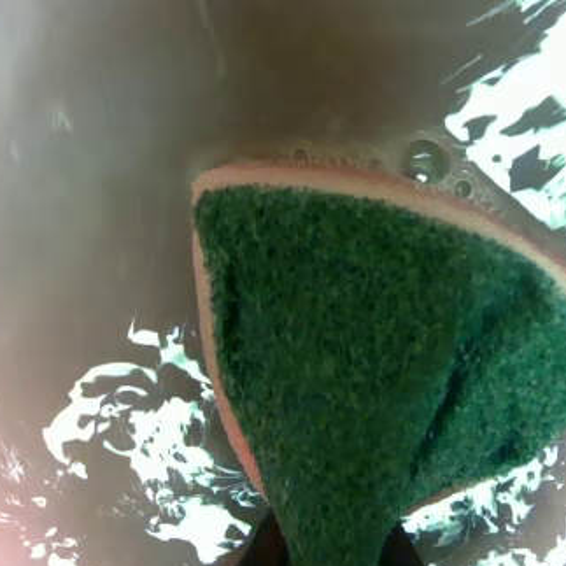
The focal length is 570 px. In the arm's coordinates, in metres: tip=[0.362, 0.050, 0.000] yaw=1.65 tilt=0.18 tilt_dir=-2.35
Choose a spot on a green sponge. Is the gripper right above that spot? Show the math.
Green sponge: at (377, 367)
Going straight down, the gripper lands at: (322, 519)
Gap right in the picture ≈ 0.008 m
Gap up in the picture ≈ 0.030 m
Picture right, in the arm's axes = (cos(yaw), sin(yaw)) = (cos(1.65), sin(1.65)) = (-0.079, 0.997)
Picture up, in the arm's axes = (-sin(yaw), cos(yaw)) = (-0.997, -0.079)
Move = gap right × picture right + gap up × picture up = 0.008 × (-0.079, 0.997) + 0.030 × (-0.997, -0.079) = (-0.031, 0.006) m
New position = tip + move = (0.362, 0.050) + (-0.031, 0.006) = (0.331, 0.056) m
Length of the move = √((-0.031)² + 0.006²) = 0.032 m
Lined up (within 0.02 m)? 0.032 ≥ 0.02, so no
